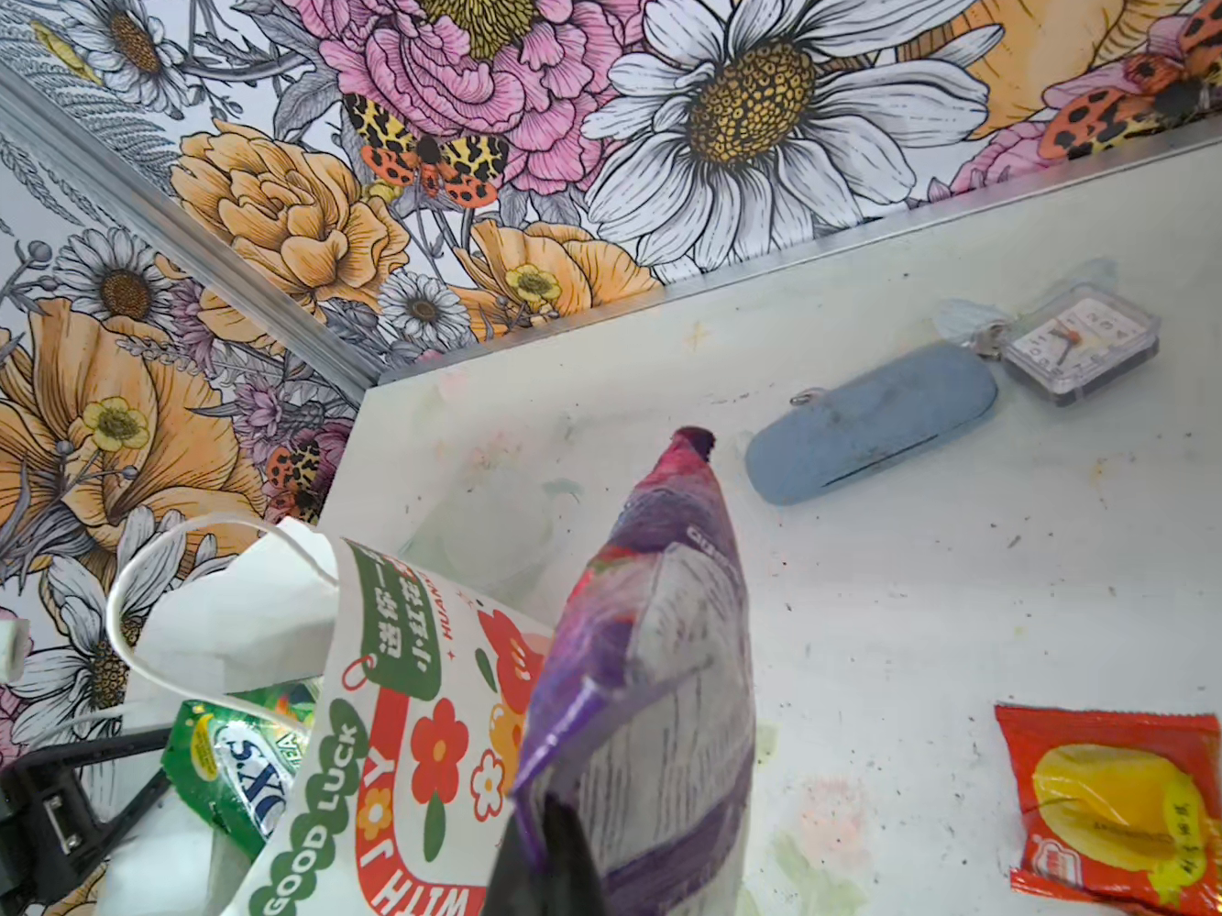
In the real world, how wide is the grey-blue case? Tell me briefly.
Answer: The real width of the grey-blue case is roughly 6.1 centimetres.
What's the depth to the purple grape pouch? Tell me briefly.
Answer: From the viewpoint of this photo, the purple grape pouch is 8.6 centimetres away.
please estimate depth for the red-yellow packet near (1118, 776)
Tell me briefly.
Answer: The red-yellow packet near (1118, 776) sits 28.9 centimetres from the camera.
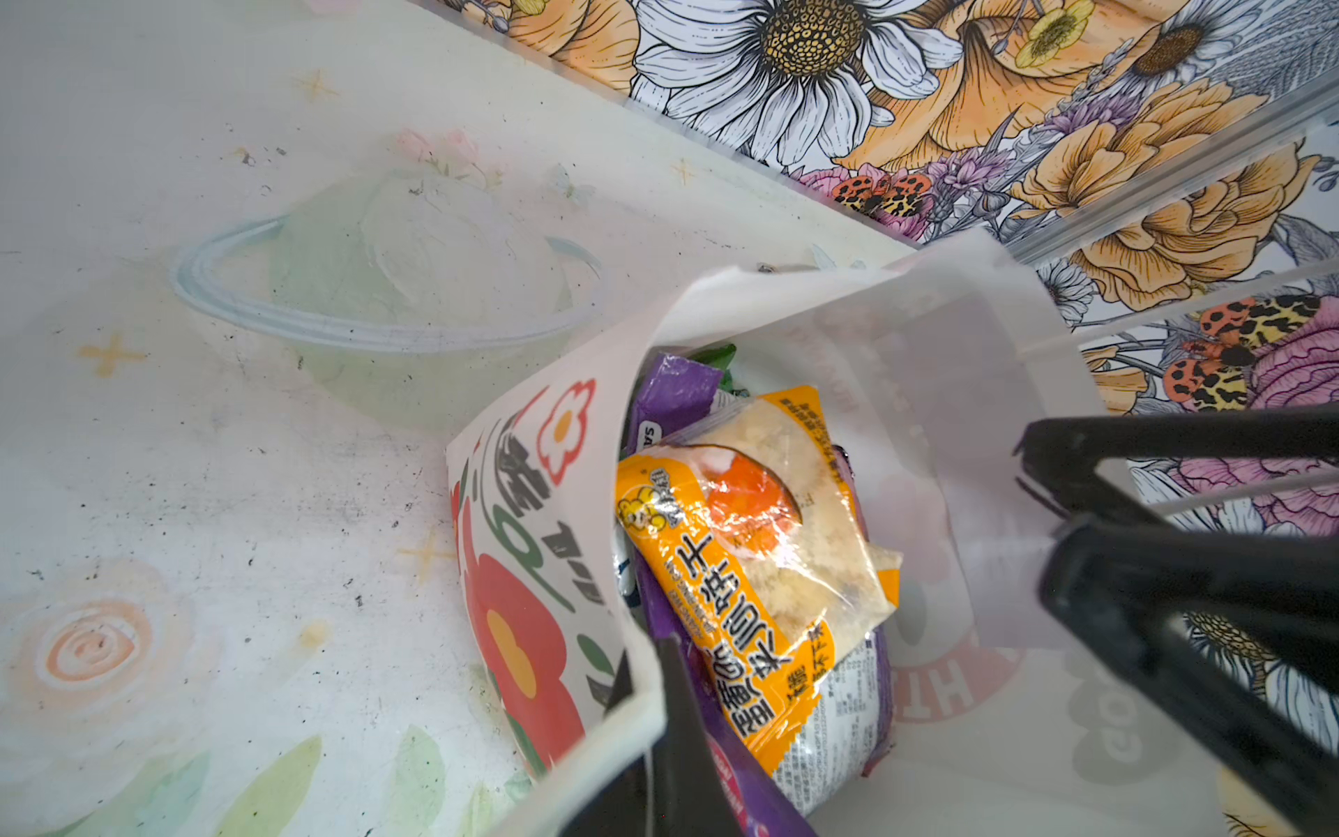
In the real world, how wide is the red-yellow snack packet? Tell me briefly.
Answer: The real width of the red-yellow snack packet is roughly 5.7 centimetres.
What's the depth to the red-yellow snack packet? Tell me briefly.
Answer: From the viewpoint of this photo, the red-yellow snack packet is 12.7 centimetres away.
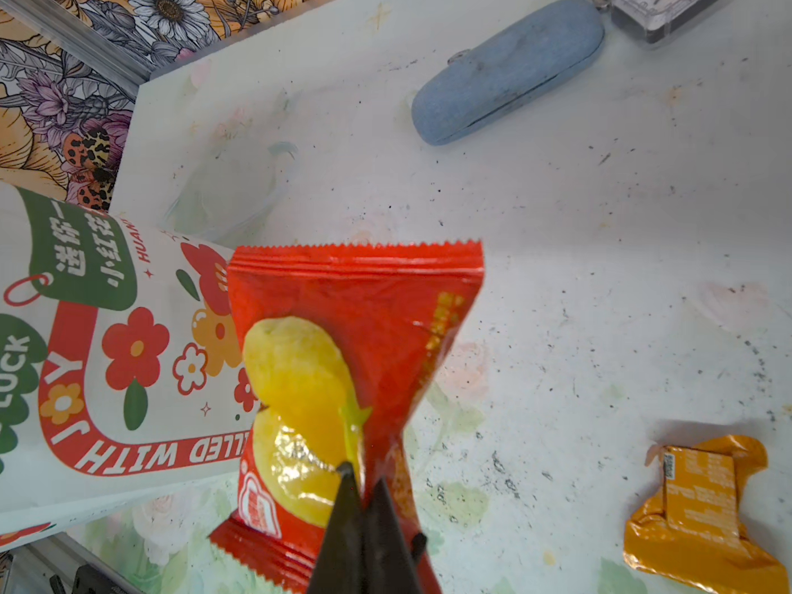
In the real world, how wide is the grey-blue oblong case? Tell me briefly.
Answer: The real width of the grey-blue oblong case is roughly 6.2 centimetres.
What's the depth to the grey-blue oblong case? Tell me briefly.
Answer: From the viewpoint of this photo, the grey-blue oblong case is 30.0 centimetres away.
